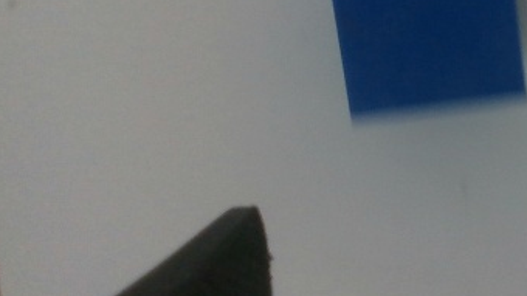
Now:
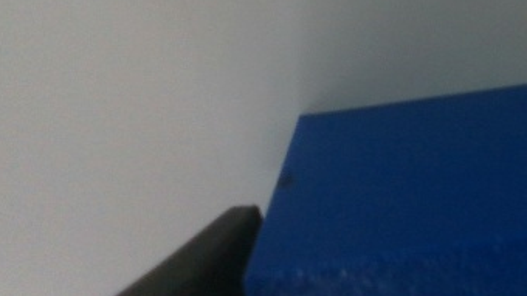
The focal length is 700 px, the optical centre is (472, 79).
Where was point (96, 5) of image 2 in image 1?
out of view
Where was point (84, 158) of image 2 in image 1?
out of view
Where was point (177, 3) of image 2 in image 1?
out of view
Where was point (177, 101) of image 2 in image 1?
out of view
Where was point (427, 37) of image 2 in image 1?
out of view
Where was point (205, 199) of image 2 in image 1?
out of view
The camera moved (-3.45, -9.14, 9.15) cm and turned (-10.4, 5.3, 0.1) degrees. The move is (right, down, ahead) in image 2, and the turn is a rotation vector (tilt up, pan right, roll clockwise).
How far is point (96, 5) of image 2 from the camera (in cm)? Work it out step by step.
Match in image 1: out of view, so can't triangulate
Depth ≈ 11.9 cm
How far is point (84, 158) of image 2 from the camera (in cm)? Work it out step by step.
Match in image 1: out of view, so can't triangulate
Depth ≈ 12.6 cm
